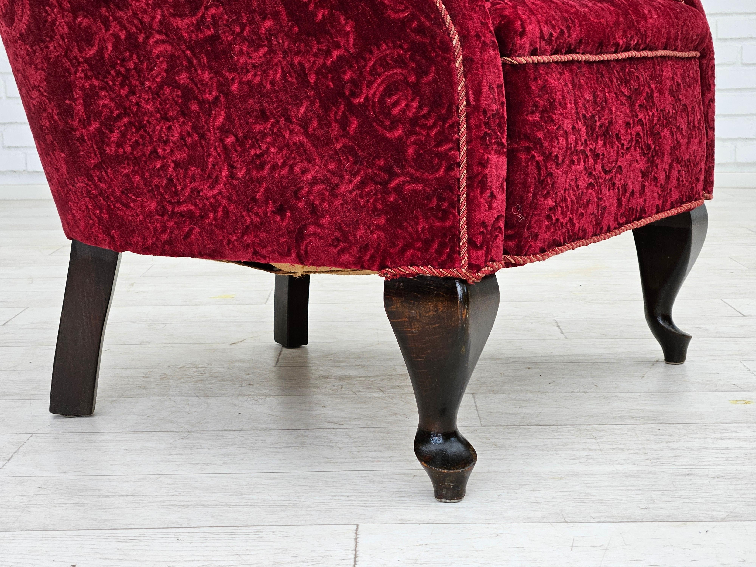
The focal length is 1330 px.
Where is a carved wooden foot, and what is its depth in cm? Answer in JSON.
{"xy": [442, 366], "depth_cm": 113.2}
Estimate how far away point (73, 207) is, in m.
1.274
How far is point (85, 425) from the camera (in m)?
1.369
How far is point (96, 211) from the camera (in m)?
1.251
